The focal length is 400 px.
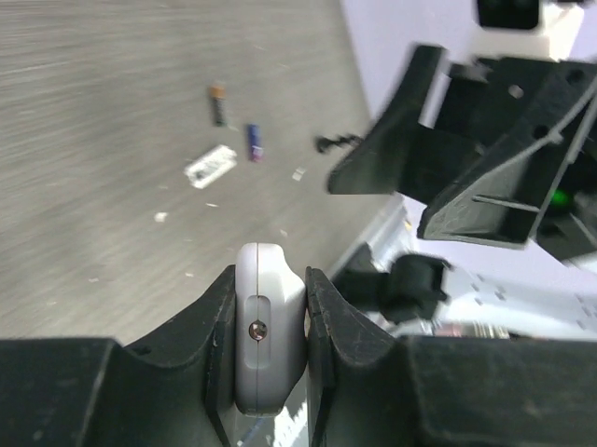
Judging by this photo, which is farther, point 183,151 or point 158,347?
point 183,151

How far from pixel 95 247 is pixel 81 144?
8.1cm

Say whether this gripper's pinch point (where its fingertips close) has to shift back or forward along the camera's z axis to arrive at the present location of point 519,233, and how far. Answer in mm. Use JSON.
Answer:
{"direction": "forward", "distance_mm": 84}

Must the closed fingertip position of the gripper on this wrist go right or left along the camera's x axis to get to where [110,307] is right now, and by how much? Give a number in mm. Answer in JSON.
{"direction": "left", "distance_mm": 140}

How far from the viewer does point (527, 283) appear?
76.9 cm

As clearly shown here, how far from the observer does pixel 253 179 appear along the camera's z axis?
18.55 inches

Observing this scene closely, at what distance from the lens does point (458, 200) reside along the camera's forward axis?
0.205 m

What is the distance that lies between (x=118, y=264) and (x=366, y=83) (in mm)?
586

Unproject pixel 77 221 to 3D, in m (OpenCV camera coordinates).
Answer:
(-0.169, -0.002, 0.298)

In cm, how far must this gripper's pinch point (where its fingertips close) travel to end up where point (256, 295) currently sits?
3.7

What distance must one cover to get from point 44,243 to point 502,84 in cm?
31.9

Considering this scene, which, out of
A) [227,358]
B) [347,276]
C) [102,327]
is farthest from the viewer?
[347,276]

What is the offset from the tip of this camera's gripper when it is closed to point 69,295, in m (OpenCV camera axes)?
(-0.159, 0.035, 0.140)

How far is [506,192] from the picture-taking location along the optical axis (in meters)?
0.227

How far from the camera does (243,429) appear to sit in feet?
1.367

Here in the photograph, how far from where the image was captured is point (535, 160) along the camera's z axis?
0.225 m

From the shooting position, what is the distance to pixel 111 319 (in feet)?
1.033

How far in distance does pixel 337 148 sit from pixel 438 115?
36.9 cm

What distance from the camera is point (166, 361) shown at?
2.53 inches

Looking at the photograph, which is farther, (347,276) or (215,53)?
(347,276)

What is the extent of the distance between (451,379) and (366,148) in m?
0.233

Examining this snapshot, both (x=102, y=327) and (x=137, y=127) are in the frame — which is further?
(x=137, y=127)

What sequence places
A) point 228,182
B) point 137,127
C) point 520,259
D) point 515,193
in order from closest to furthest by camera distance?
point 515,193
point 137,127
point 228,182
point 520,259

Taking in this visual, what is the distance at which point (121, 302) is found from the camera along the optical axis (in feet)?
1.060

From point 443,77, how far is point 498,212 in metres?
0.104

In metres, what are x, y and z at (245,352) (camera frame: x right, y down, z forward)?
(-0.014, 0.035, 0.108)

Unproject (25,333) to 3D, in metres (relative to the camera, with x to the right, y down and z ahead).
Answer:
(-0.187, 0.076, 0.264)
